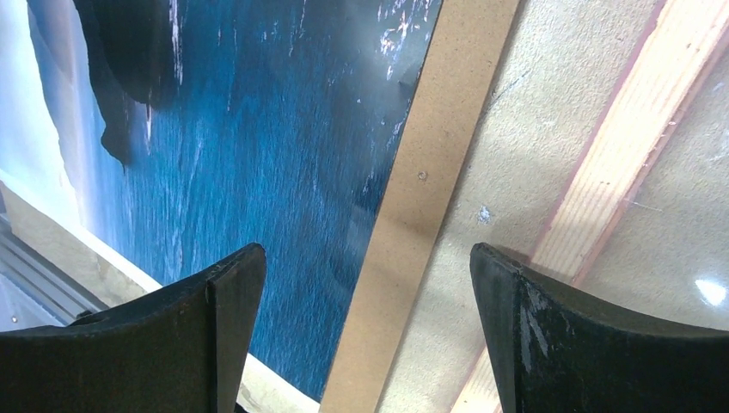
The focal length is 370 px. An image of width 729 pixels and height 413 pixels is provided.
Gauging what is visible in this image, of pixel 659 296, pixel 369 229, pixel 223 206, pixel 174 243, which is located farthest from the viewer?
pixel 174 243

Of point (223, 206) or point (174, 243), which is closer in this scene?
point (223, 206)

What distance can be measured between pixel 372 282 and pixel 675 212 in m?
0.13

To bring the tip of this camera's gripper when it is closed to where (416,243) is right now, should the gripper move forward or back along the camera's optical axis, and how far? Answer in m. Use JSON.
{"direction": "forward", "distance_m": 0.022}

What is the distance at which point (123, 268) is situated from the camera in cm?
31.3

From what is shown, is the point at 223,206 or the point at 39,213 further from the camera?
the point at 39,213

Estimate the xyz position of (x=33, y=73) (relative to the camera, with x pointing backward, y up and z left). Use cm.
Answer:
(-28.3, 10.7, 25.9)

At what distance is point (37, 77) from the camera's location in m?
0.28

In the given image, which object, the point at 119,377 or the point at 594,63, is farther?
the point at 594,63

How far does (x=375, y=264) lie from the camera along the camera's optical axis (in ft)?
0.61

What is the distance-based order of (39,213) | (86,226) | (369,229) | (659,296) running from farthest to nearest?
1. (39,213)
2. (86,226)
3. (369,229)
4. (659,296)

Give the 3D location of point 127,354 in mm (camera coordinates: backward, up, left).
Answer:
(-65, -25, 43)

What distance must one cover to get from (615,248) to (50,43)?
14.34 inches

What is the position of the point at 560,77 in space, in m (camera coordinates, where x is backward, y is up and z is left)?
(-0.126, 0.046, -0.064)

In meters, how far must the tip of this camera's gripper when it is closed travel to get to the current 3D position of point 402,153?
0.04

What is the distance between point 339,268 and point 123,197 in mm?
192

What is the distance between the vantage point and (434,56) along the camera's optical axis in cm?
14.2

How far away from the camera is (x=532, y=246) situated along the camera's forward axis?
14.9 cm

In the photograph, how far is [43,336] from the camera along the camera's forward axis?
1.98 inches

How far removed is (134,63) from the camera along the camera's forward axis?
0.734 feet

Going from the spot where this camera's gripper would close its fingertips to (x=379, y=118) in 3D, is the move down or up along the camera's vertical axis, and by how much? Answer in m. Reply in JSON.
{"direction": "up", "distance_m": 0.056}

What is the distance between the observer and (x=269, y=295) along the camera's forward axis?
0.23 metres

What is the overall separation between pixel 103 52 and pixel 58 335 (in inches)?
9.90

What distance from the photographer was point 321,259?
20.3cm

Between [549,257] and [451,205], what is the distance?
4.4 centimetres

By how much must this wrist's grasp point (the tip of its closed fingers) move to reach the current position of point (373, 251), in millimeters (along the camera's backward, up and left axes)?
(-35, -4, -3)

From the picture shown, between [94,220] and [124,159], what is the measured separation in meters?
0.09
